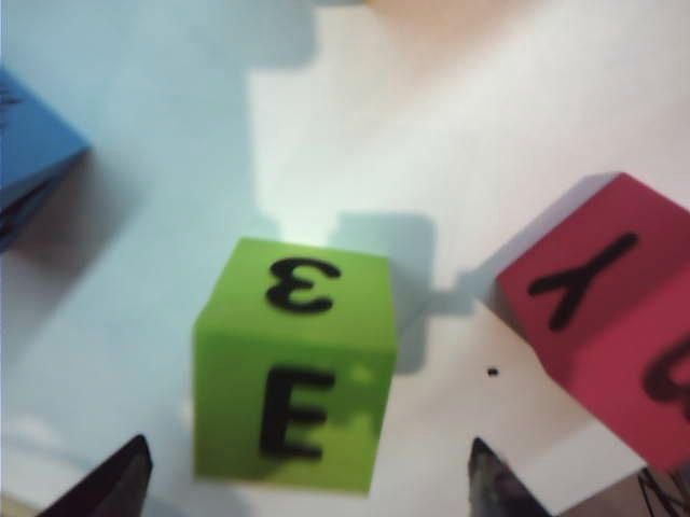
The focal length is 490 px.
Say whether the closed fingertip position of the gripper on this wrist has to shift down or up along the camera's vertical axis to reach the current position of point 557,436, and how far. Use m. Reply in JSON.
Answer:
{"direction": "down", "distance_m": 0.033}

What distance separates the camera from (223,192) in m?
0.155

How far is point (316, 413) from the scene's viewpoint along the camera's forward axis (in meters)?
0.126

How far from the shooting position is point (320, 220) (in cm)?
15.8

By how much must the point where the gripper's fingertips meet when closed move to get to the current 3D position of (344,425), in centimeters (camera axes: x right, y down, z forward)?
(0.7, 0.5, 3.3)

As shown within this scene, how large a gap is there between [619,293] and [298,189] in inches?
3.70

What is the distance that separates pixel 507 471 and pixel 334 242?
0.092 meters

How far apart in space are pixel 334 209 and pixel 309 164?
16 millimetres

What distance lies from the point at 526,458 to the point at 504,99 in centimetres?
14.5

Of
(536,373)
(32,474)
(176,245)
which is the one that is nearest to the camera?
(176,245)

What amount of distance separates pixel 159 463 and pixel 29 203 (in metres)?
0.123

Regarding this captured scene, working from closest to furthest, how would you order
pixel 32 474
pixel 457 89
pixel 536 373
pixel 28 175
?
1. pixel 28 175
2. pixel 457 89
3. pixel 536 373
4. pixel 32 474

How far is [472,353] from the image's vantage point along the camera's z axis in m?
0.180

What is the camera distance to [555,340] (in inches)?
4.95

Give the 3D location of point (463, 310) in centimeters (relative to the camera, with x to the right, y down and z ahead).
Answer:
(3.8, 1.8, 17.2)

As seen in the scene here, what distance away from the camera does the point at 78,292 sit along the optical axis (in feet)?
0.559

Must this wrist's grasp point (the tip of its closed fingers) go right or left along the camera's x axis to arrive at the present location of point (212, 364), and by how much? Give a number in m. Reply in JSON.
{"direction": "left", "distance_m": 0.025}

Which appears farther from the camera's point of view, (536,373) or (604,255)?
(536,373)

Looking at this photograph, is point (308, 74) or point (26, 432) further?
point (26, 432)

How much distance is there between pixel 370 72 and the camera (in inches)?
5.48

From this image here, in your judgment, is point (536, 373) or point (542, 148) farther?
point (536, 373)

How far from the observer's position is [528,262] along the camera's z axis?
0.514 feet

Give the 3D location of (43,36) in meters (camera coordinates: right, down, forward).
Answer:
(-0.086, -0.062, 0.136)

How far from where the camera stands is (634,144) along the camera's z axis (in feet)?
0.481

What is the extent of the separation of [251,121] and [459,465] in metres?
0.160

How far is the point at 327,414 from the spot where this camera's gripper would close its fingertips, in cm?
3.1

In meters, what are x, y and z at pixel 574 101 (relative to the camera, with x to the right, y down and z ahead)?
(0.063, -0.046, 0.142)
